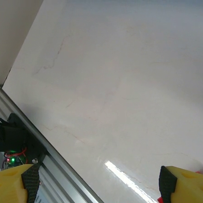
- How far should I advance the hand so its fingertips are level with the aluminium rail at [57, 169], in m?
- 0.217 m
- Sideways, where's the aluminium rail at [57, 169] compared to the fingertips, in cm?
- Left 8.8 cm
